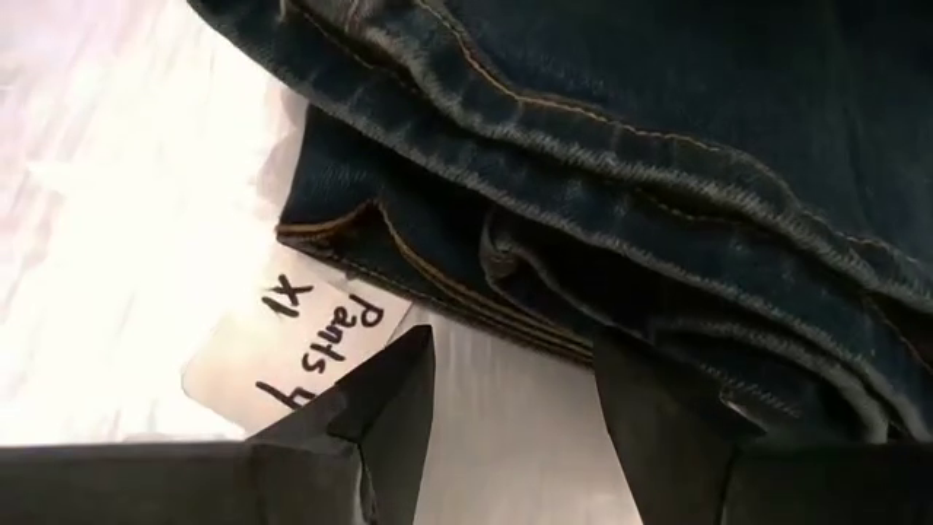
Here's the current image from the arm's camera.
### From the tips of the fingers, how far is it to the jeans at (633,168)? (Unit: millimetres)
49

